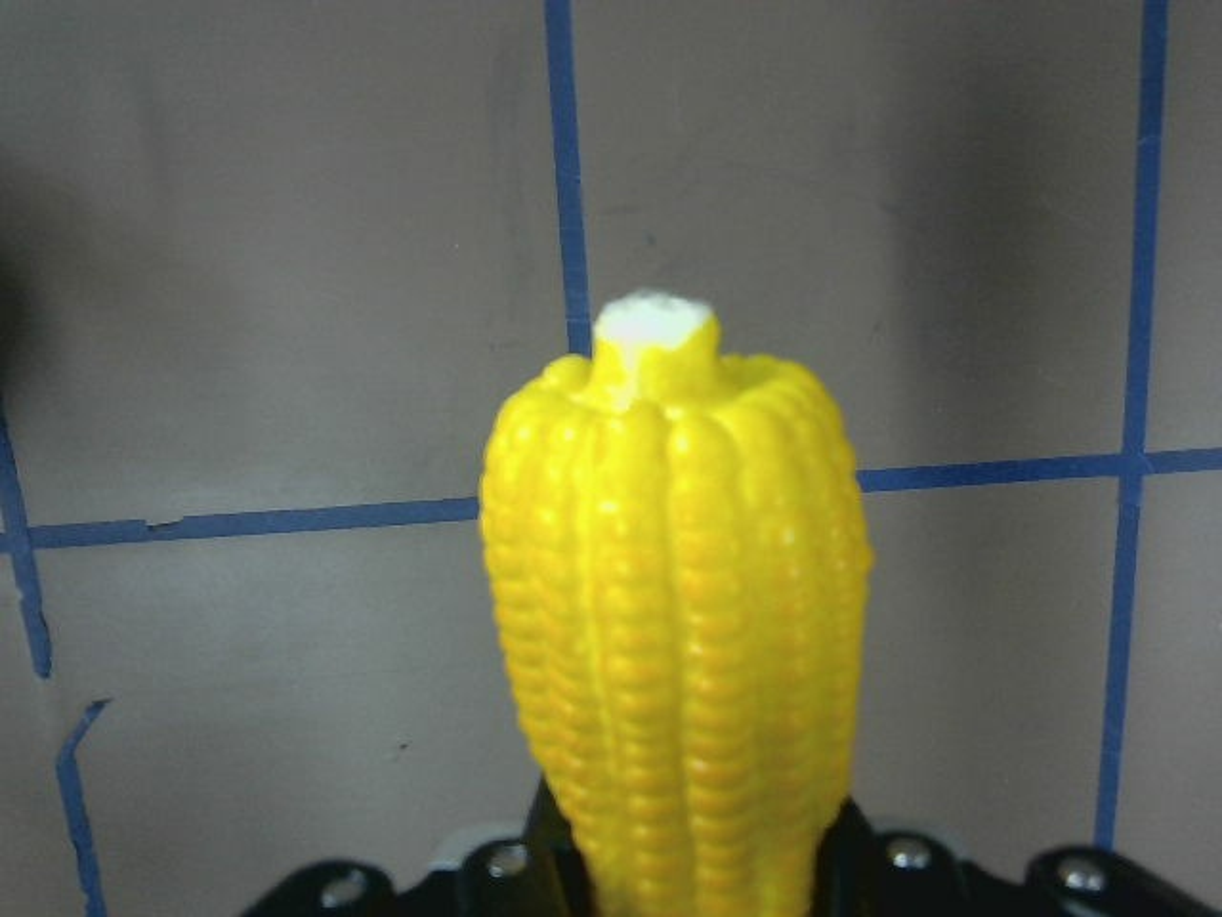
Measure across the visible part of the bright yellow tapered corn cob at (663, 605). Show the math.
Physical span ≈ 4.7 cm
Opposite edges: (495, 605), (863, 605)
Apparent span = 863 - 495 = 368 px
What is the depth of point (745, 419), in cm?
10.2
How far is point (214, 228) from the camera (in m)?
0.350
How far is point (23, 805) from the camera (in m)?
0.402
